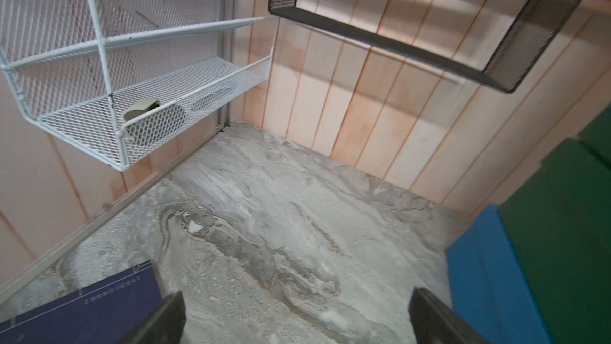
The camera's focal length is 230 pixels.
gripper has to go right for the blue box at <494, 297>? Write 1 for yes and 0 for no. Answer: 1
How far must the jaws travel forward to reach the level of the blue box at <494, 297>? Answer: I'd say 4.8 inches.
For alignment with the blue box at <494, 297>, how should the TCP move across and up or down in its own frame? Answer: Shift 9.2 inches to the right and 6.6 inches down.
